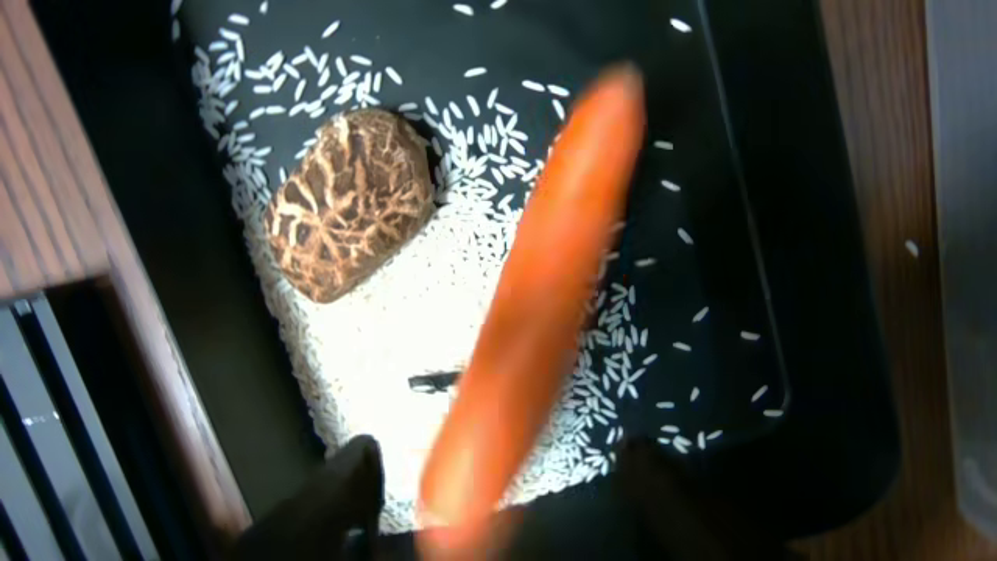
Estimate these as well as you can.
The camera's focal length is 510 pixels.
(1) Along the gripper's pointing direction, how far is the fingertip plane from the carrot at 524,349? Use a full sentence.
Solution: The along-axis distance from the fingertips to the carrot at 524,349 works out to 55 millimeters.
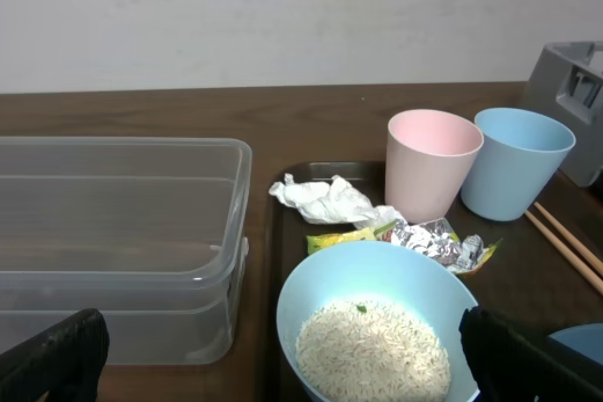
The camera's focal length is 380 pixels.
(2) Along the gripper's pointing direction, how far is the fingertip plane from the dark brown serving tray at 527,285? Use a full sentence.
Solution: The along-axis distance from the fingertips to the dark brown serving tray at 527,285 works out to 159 millimeters.
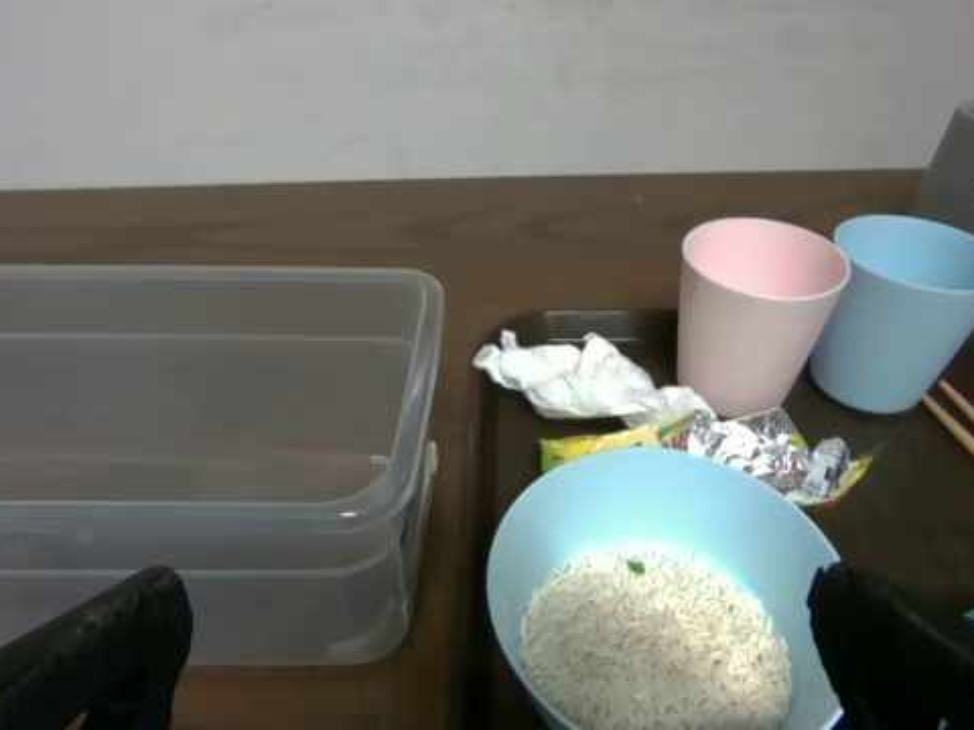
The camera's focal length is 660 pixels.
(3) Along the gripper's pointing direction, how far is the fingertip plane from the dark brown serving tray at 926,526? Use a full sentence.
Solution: The along-axis distance from the fingertips to the dark brown serving tray at 926,526 works out to 159 millimeters.
